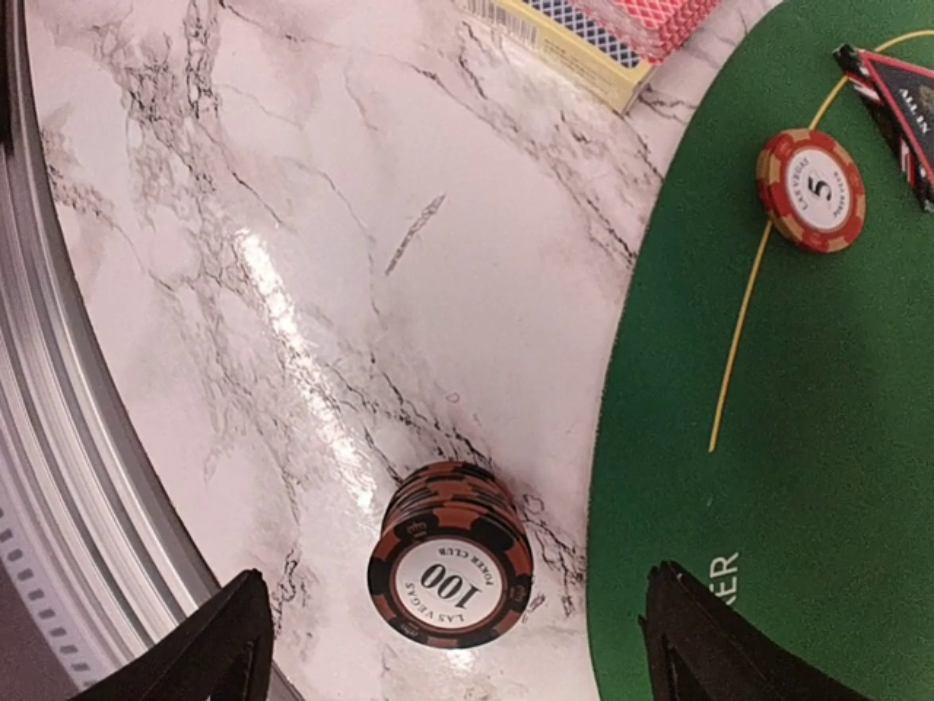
the chip at pixel (812, 190) horizontal side vs hand ... Right
Gripper-view vertical move to the chip at pixel (812, 190) ... Up
the chip at pixel (812, 190) approach-axis distance ahead of gripper ... 6.9 centimetres
